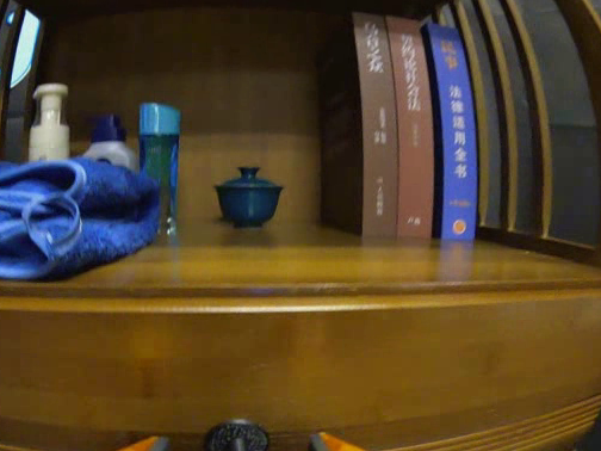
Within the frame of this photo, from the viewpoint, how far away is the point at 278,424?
13.7 centimetres

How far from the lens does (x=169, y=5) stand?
45.3cm

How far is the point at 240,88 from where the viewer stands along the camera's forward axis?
1.588ft

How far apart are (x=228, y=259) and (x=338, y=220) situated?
24.4 centimetres

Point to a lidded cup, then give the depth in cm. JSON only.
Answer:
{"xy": [248, 196], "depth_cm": 37.9}

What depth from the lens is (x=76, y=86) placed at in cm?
43.7

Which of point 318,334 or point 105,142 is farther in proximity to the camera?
point 105,142

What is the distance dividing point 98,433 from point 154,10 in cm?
57.7

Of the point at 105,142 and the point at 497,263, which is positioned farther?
the point at 105,142

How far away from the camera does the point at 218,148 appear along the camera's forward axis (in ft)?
1.591

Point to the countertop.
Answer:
(302, 266)

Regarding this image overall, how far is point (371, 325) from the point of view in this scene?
143 millimetres

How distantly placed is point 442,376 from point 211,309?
0.106 metres

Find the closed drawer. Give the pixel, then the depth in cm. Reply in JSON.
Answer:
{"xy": [230, 368], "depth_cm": 13.3}

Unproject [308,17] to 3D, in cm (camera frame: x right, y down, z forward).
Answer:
(2.6, -35.2, 49.5)

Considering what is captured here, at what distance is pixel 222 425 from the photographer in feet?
0.428

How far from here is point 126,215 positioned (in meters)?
0.252

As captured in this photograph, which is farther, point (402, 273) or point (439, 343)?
point (402, 273)

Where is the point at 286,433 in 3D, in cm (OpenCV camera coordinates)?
(-0.3, 9.6, 13.8)

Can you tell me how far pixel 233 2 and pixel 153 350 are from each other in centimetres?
54.4
